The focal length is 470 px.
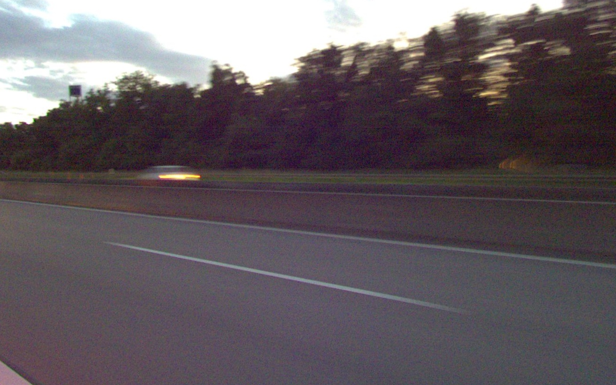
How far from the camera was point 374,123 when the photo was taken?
128 ft

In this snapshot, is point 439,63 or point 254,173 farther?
point 254,173

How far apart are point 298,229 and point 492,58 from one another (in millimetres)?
34773

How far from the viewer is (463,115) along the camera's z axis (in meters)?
37.1

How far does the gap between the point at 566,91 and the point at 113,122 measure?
2575 inches

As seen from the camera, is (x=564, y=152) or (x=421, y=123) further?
(x=421, y=123)

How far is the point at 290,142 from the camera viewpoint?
4485cm

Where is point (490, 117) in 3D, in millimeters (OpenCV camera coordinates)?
(14064, -5677, 36827)

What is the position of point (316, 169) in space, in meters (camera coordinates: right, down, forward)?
(0.77, -2.06, 43.12)

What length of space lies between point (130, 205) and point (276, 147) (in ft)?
94.5

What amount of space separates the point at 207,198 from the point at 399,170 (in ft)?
84.4

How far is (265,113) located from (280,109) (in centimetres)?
497

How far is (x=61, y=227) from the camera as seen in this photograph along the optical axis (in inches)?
471

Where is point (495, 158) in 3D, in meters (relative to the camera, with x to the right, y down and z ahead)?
(12.78, -2.31, 32.67)

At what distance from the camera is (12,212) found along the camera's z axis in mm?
16715

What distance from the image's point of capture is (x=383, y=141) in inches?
1534

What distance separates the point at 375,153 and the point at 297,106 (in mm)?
11584

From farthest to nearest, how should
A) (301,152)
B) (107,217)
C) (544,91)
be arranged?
(301,152)
(544,91)
(107,217)

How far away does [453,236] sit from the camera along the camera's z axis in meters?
9.09

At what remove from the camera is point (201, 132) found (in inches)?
2226

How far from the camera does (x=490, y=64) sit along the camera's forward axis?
36374 mm

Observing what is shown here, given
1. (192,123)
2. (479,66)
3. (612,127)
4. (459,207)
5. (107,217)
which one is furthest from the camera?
(192,123)
